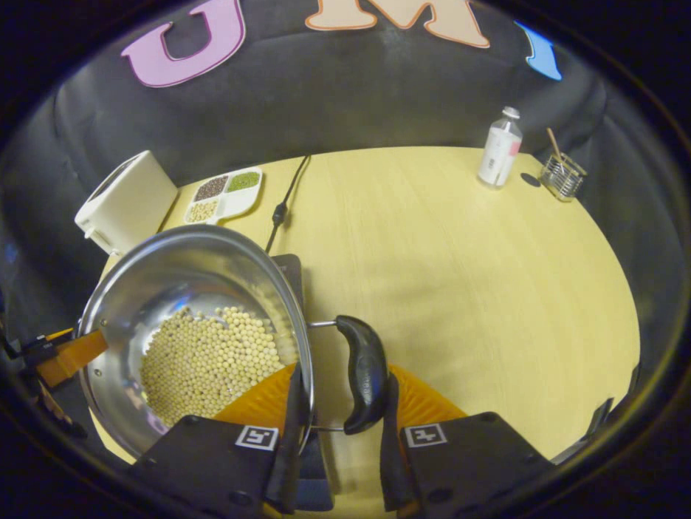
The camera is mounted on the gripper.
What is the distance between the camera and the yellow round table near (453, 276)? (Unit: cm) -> 29.0
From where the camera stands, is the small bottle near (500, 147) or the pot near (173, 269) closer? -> pot
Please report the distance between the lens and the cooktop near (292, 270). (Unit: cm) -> 24.4
